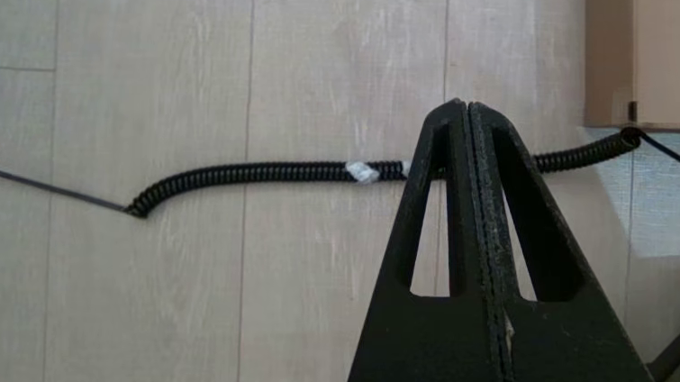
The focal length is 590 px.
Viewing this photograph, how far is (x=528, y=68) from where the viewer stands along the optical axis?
2.012ft

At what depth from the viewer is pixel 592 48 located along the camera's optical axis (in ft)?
1.899

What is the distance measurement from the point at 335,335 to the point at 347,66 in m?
0.290

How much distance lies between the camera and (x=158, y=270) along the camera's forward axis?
0.674 meters

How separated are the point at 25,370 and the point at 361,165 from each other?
0.428m

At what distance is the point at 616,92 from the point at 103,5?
1.742 feet

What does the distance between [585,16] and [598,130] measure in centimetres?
12.3

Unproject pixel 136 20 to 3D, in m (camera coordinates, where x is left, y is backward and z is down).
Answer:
(0.218, -0.650, -0.183)

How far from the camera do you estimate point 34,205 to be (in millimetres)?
683

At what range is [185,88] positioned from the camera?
25.69 inches

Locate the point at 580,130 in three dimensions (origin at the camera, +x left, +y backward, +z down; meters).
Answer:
(-0.255, -0.613, -0.065)

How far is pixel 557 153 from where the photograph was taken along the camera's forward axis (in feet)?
1.969

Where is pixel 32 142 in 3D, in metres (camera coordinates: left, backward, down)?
(0.329, -0.676, -0.053)

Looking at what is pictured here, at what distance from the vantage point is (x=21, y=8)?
66.0cm

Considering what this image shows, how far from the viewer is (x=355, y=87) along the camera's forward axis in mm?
634

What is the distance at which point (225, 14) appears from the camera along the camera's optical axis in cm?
64.0

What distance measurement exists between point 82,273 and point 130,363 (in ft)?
0.362

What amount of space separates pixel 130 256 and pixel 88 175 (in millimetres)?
98
